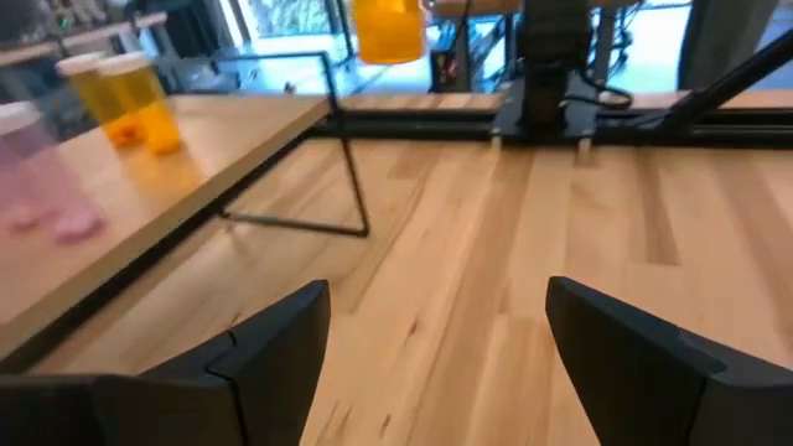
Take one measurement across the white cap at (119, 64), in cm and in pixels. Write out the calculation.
Actual size: about 3.2 cm
Edge pixels: (98, 69), (148, 58)
Size in pixels = sqrt((148 - 98)^2 + (69 - 58)^2) = 51 px
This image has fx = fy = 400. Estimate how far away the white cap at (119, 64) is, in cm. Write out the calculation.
Depth = focal length * actual size / size in pixels = 400 * 3.2 / 51 = 25.1 cm
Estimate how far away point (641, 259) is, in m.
0.33
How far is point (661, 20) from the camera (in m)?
3.09
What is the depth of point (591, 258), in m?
0.34
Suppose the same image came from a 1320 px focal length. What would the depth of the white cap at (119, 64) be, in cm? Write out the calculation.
Depth = focal length * actual size / size in pixels = 1320 * 3.2 / 51 = 82.8 cm
